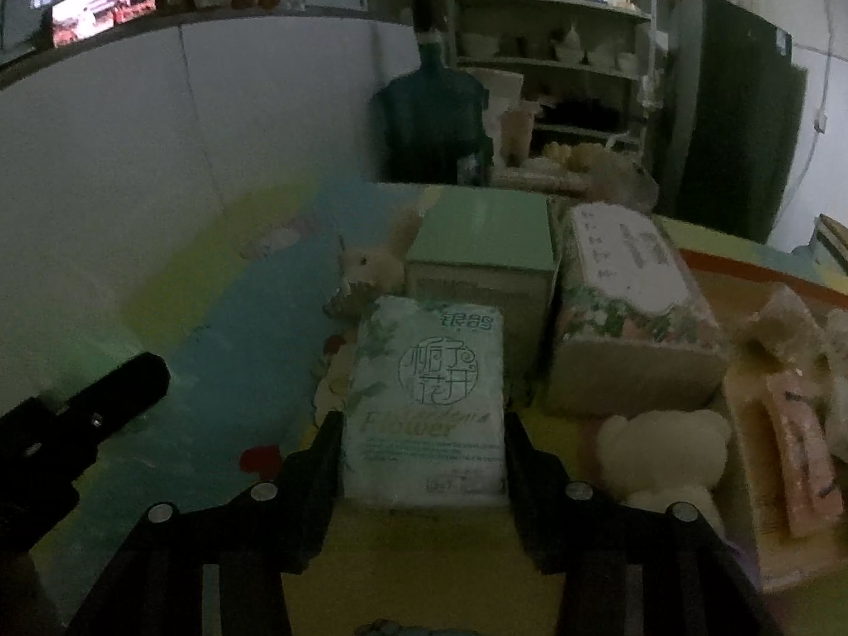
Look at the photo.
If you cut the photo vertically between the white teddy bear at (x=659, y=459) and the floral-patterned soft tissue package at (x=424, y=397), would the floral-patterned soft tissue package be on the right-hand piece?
no
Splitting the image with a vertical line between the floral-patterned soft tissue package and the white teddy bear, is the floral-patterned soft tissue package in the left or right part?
left
